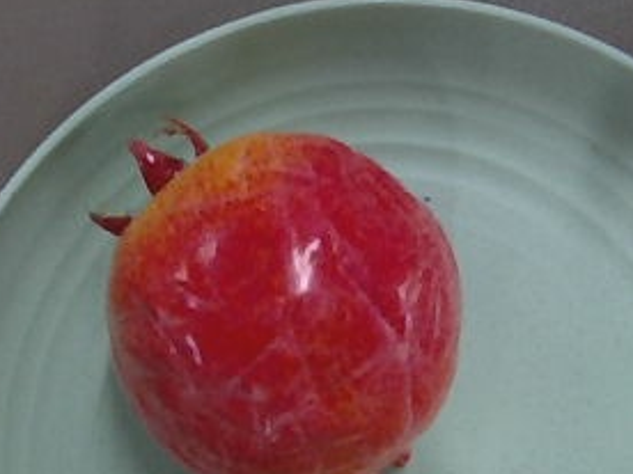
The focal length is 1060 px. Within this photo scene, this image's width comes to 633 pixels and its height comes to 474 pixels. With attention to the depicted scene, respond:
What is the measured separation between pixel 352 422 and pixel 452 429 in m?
0.064

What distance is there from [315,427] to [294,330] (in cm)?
2.2

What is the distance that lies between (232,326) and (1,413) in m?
0.095

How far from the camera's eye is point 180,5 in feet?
1.021

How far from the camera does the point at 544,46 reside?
270mm

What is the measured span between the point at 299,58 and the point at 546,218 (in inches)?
3.06

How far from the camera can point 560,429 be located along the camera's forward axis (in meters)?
0.276

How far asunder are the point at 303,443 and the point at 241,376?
20mm

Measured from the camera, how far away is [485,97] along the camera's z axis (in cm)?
27.9

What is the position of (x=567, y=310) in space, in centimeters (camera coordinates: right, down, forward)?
(6.6, 1.9, 27.9)

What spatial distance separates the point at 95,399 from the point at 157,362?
6.3 cm

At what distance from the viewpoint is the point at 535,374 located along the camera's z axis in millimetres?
277

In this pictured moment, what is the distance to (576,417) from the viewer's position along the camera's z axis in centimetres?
27.6

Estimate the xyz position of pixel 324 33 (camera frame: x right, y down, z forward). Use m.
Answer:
(0.002, -0.053, 0.277)

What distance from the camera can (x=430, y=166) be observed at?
0.928 ft

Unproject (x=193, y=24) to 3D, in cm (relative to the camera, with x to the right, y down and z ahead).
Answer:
(-3.6, -6.2, 31.0)

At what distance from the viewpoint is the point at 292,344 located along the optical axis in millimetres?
211

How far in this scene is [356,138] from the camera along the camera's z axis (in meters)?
0.284
